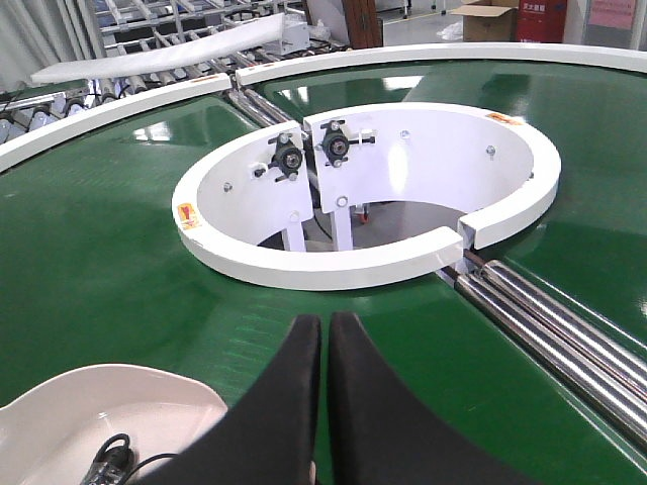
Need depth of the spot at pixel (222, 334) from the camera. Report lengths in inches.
22.9 inches.
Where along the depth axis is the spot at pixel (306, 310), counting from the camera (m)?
0.598 meters.
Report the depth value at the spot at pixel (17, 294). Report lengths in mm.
703 millimeters.
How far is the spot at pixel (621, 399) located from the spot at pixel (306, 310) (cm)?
32.7 centimeters.
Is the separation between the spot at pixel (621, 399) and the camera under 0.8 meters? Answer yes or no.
Yes.
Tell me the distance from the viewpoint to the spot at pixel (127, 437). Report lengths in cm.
45.6 centimeters.
